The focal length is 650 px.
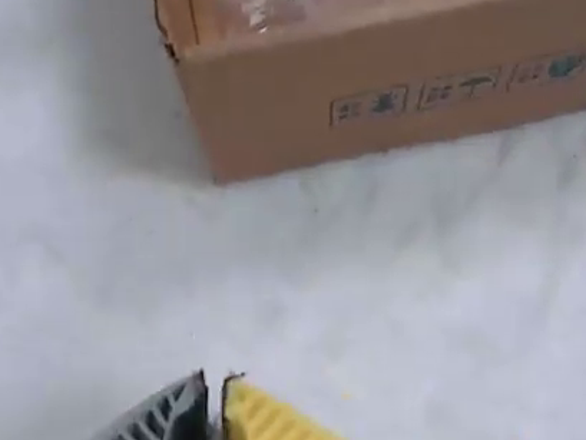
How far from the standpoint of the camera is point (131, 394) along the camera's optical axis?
15.5 cm

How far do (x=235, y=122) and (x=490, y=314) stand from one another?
0.258 feet

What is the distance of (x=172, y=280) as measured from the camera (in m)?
0.168

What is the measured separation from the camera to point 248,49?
0.479 ft

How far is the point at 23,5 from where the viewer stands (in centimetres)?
20.8

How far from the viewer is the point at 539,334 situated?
0.518ft

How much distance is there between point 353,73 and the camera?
15.8cm

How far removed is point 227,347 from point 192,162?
2.15 inches

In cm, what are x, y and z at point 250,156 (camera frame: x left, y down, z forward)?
(1.2, -1.7, 17.4)

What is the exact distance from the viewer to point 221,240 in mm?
172

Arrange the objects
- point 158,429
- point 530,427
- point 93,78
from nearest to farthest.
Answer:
1. point 158,429
2. point 530,427
3. point 93,78

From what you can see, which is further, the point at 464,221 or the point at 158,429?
the point at 464,221

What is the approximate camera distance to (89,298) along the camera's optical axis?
166mm

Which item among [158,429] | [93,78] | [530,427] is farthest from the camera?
[93,78]

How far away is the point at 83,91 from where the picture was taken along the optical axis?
0.194 meters

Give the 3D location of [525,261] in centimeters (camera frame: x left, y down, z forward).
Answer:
(-5.8, 1.1, 16.6)

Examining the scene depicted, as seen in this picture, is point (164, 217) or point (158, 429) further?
point (164, 217)

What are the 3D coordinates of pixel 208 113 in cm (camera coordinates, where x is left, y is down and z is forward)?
(2.1, -2.6, 15.9)

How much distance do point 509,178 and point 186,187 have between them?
0.284 feet

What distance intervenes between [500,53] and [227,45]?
6.6 centimetres

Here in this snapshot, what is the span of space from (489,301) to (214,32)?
0.366 ft

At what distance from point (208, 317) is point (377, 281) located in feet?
0.145
